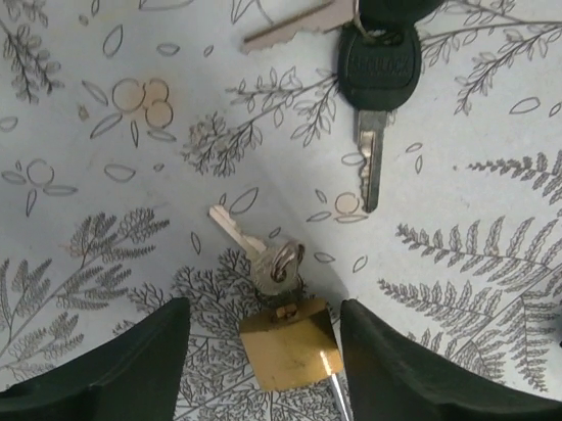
Operator: How wide should I open the fingers to get around the small brass padlock near 286,334 (metres)? Digits only.
Robot: 0.029
Operator: Estimate depth: the key near 379,61. (Unit: metres) Digits only.
Robot: 0.117
Operator: Find the distance between the small brass padlock near 286,334 and the camera. (Unit: metres) Digits only.
Robot: 0.139
